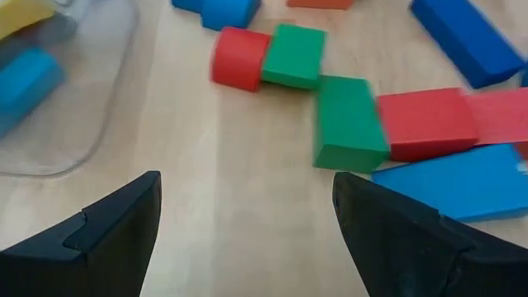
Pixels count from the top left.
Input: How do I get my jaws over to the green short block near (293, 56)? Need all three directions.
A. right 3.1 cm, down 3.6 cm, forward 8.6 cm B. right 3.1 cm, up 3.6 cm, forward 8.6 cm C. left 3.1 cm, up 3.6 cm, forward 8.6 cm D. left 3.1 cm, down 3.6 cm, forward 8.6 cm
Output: B
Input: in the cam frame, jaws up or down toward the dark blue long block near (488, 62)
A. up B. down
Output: A
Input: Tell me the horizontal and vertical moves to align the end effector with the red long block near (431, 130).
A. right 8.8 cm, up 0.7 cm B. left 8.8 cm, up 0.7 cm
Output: A
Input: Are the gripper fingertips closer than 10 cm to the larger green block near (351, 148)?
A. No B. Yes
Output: B
